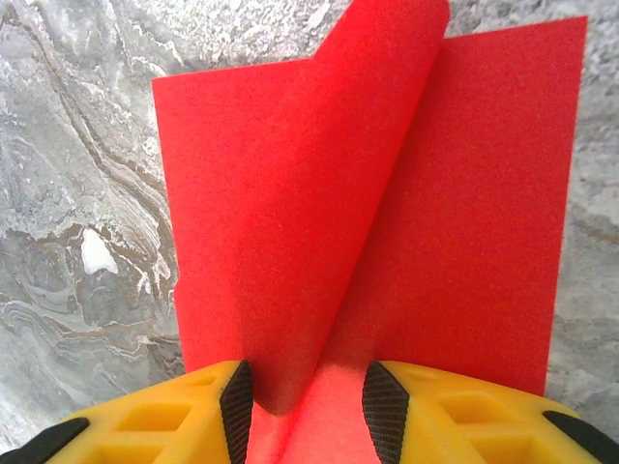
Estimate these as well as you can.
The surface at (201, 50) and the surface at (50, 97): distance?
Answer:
2.9 inches
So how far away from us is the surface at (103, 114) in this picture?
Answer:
4.8 inches
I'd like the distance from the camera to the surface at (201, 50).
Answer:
3.8 inches
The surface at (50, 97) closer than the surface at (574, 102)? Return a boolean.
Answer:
False
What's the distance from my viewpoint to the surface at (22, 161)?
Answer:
6.0 inches
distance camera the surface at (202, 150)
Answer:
3.9 inches
